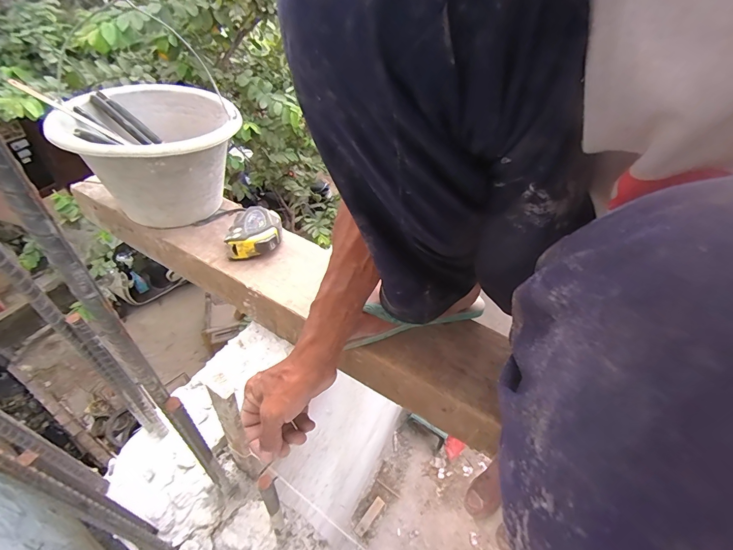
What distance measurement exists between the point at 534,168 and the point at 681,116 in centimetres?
7.3

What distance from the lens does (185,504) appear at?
16.66 inches

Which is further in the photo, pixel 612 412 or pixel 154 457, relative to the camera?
pixel 154 457

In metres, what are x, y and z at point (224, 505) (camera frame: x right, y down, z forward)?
(-0.170, 0.276, 0.440)

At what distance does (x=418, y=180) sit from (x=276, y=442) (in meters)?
0.340

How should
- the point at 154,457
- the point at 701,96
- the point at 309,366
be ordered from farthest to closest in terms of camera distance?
1. the point at 154,457
2. the point at 309,366
3. the point at 701,96

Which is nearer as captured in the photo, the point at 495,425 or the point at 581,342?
the point at 581,342

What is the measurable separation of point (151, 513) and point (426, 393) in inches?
13.39

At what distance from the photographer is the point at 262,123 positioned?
2408 mm

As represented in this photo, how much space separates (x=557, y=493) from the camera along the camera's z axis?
69 mm

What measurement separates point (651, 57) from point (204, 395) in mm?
554

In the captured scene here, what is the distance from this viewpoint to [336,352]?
42.8cm

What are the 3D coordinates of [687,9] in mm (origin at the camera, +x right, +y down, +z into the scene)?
(111, -92, 127)

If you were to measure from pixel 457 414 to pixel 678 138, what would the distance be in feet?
1.279

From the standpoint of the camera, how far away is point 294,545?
39.6cm

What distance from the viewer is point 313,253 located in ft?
2.019

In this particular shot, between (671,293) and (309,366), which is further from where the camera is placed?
(309,366)

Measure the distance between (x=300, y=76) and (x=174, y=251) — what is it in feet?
1.698

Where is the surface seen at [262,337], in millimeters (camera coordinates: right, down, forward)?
(-164, 99, 583)

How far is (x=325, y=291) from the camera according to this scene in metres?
0.410

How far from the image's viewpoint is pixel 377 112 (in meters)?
0.168

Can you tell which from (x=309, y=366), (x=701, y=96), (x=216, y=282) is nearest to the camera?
(x=701, y=96)

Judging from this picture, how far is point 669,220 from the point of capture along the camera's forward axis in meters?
0.065
